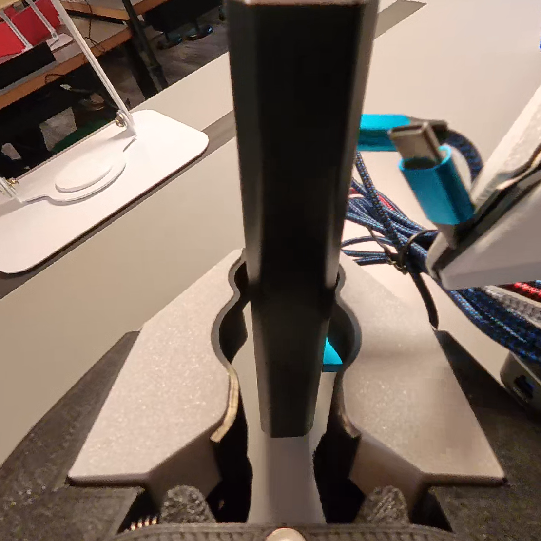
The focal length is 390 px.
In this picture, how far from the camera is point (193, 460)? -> 2.6 inches
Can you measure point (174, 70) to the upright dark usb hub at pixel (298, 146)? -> 139.0 inches
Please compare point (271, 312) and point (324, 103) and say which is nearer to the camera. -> point (324, 103)
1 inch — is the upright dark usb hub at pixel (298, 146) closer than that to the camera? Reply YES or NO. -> NO
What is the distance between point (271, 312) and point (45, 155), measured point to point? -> 91.6 inches
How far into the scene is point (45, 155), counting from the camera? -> 81.0 inches
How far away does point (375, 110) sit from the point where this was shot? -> 14.5 inches
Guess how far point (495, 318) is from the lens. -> 4.2 inches
